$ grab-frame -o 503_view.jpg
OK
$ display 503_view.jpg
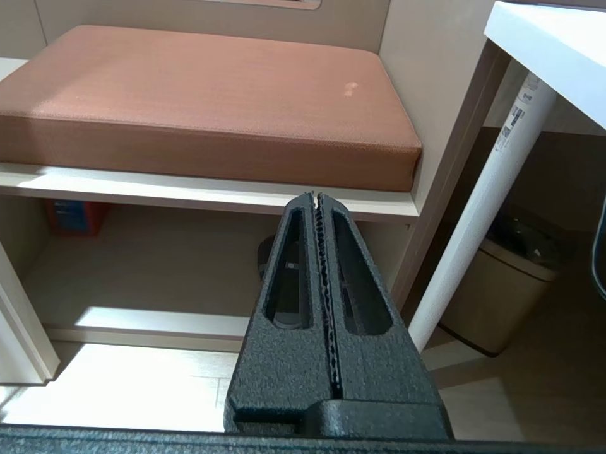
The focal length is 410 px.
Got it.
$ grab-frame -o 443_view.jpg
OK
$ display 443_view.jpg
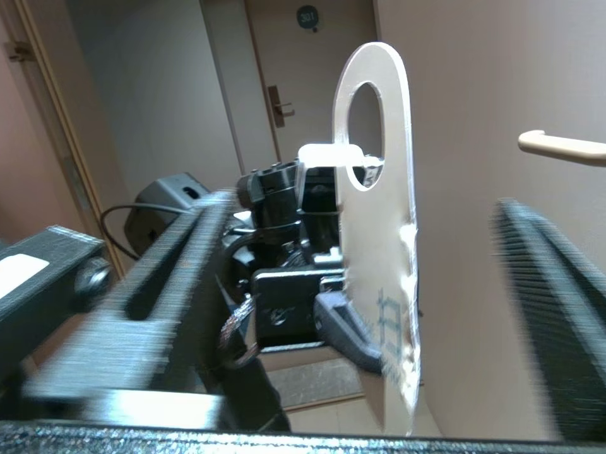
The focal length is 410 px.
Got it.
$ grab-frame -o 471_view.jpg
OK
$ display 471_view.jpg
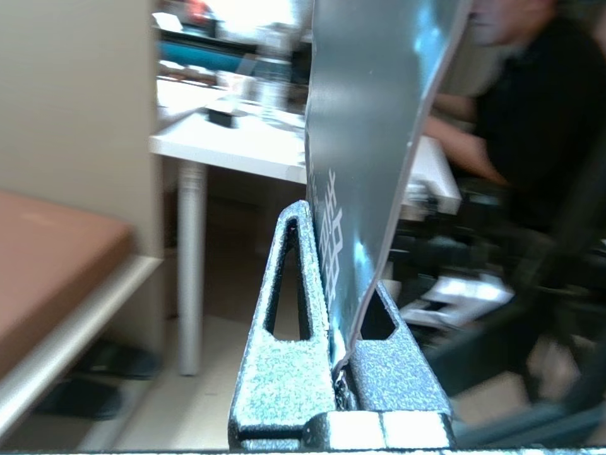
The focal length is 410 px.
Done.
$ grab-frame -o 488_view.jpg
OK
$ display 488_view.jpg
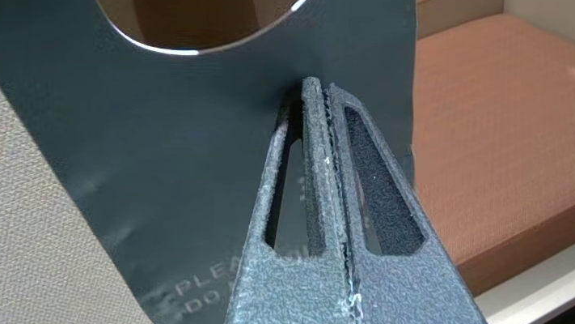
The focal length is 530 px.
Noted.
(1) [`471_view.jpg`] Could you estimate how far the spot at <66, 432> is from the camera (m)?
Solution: 0.895 meters
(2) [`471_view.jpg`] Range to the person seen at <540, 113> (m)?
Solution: 1.024 meters
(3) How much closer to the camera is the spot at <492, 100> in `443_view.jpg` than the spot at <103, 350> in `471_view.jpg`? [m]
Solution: 0.519 meters
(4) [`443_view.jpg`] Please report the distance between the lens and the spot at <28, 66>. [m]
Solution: 1.096 meters
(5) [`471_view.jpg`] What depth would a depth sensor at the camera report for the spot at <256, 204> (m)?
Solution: 2.099 meters
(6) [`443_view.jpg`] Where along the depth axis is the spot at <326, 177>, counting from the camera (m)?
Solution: 0.288 meters
